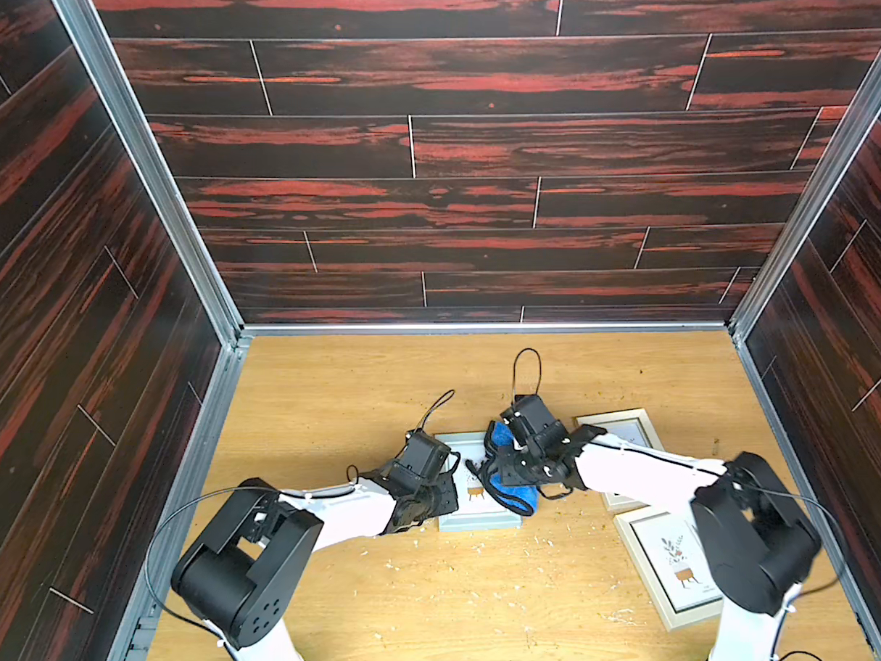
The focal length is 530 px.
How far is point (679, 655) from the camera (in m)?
0.801
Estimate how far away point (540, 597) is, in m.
0.854
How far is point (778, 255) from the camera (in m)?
1.075
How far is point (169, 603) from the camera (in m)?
0.858
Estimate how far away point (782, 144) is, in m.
0.917
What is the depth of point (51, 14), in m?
0.738
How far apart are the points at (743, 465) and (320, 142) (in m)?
0.812
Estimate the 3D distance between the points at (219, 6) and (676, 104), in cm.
70.4
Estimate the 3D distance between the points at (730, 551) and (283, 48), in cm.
88.6
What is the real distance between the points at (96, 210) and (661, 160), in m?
0.926
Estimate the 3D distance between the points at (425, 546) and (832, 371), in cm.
79.2
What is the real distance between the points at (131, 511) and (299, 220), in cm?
59.7
